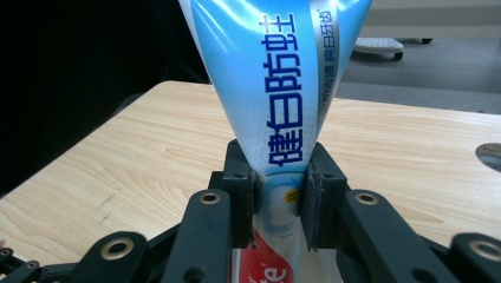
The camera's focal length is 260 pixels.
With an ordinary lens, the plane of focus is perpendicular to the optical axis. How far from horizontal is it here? about 51°
